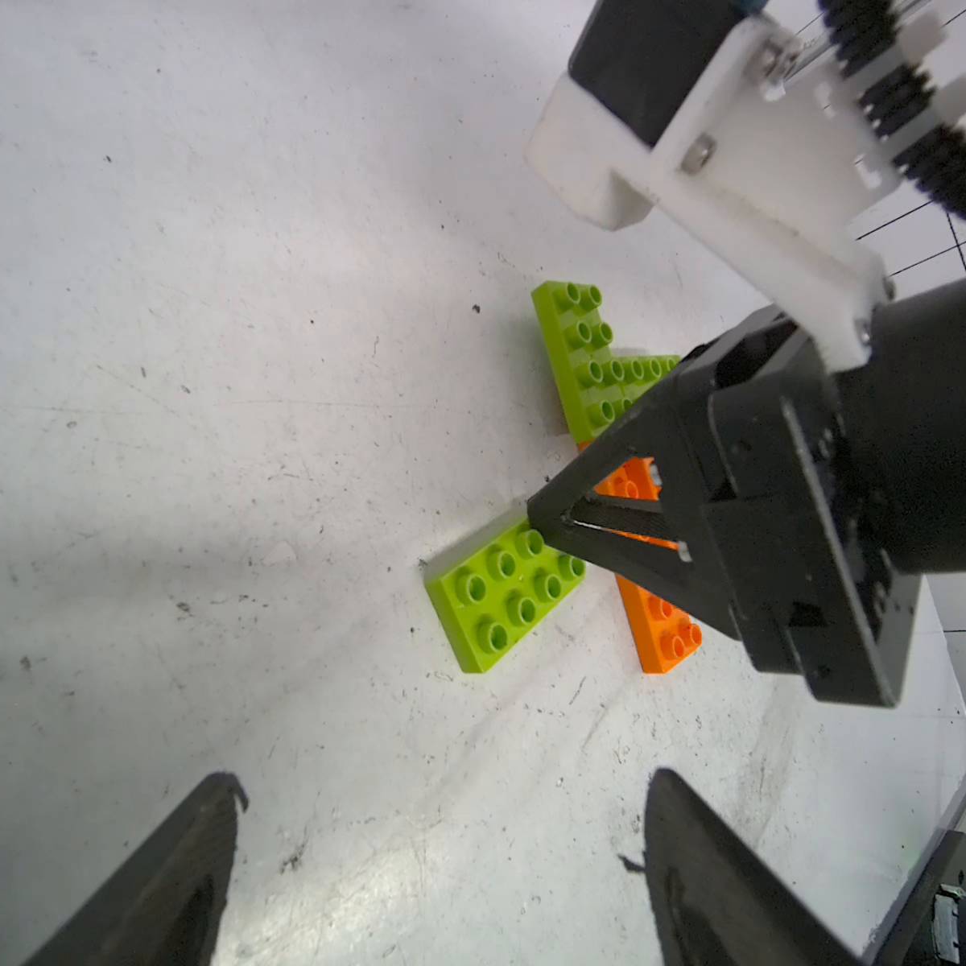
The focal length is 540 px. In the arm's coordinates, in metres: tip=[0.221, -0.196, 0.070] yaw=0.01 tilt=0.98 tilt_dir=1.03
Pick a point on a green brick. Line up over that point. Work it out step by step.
Green brick: pixel (497, 592)
Going straight down, the gripper lands at: (282, 756)
Gap right in the image: about 0.067 m
Gap up in the image: about 0.042 m
Image right, in the arm's axes = (cos(yaw), sin(yaw)) = (cos(0.01), sin(0.01)) = (1.000, 0.010)
Image up, in the arm's axes = (-sin(yaw), cos(yaw)) = (-0.010, 1.000)
Move = gap right * image right + gap up * image up = 0.067 * (1.000, 0.010) + 0.042 * (-0.010, 1.000) = (0.067, 0.043) m
New position = tip + move = (0.221, -0.196) + (0.067, 0.043) = (0.288, -0.153) m
Distance to move = sqrt(0.067^2 + 0.043^2) = 0.080 m
Lined up already (within 0.02 m)? 0.080 >= 0.02, so no
